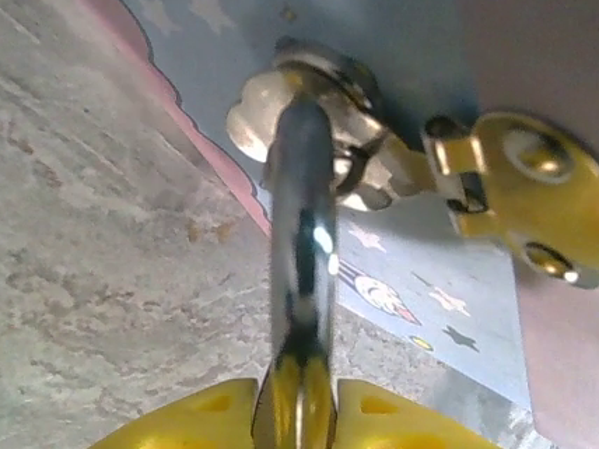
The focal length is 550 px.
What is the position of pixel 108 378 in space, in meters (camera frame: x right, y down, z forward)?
(-0.035, 0.029, 0.101)

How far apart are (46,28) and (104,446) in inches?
2.17

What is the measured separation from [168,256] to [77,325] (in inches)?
0.78

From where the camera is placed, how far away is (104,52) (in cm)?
7.8

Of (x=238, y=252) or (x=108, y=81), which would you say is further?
(x=238, y=252)

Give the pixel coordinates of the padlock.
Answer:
[300,290]

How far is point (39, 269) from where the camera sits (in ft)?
0.273

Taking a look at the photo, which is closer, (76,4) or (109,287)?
(76,4)

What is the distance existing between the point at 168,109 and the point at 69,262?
0.029 m

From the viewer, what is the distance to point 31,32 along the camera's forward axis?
7.0 centimetres

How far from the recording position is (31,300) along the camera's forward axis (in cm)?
8.4

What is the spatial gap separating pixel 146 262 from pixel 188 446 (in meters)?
0.037

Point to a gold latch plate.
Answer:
(532,199)

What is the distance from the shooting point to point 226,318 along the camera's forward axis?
0.120 m

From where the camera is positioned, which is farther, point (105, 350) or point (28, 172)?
point (105, 350)

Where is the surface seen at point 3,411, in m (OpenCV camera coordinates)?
(-0.048, 0.030, 0.087)

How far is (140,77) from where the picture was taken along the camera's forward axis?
0.084 m

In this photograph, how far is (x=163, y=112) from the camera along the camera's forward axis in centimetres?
9.0

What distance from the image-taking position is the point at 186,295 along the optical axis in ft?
0.357
